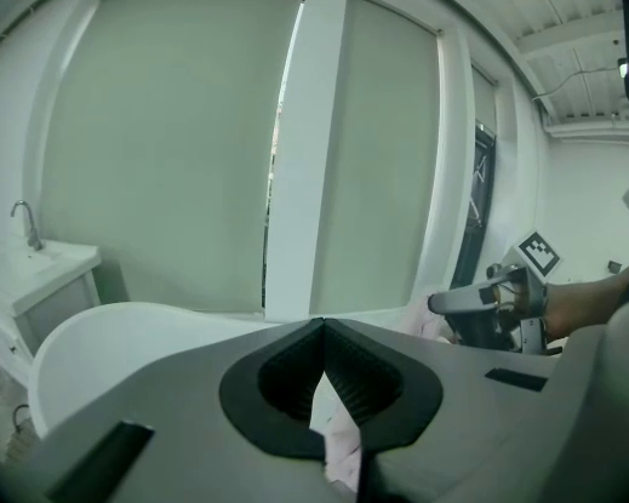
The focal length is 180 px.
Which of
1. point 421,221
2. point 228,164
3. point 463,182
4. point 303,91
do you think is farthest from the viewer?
point 421,221

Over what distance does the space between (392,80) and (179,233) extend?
4.863ft

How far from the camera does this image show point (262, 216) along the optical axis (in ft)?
2.861

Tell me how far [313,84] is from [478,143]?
1785mm

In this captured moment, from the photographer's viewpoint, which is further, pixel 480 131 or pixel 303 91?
pixel 480 131

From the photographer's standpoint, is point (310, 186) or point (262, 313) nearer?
point (310, 186)

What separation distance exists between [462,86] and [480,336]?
152.5 cm

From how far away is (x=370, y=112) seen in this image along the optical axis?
2.691 ft

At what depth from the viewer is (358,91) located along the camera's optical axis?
76.7cm

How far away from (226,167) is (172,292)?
28.81 inches

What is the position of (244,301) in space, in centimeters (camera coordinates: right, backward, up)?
(-39.0, -98.4, -28.1)

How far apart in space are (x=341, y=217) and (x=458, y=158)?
2.864ft

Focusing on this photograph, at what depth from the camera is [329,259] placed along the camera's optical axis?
40.57 inches

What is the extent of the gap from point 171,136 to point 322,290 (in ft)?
3.774

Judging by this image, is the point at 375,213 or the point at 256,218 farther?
the point at 375,213

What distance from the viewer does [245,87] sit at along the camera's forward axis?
656mm

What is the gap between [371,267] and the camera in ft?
3.656

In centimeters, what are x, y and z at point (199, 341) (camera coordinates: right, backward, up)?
(-51.5, -72.1, -41.2)

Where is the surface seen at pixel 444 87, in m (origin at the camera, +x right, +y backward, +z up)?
(0.935, -0.832, 1.158)

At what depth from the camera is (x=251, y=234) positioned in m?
0.887

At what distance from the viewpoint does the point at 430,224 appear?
1124 millimetres

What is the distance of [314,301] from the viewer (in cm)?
109.0

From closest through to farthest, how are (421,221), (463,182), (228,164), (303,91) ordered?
(303,91)
(228,164)
(463,182)
(421,221)
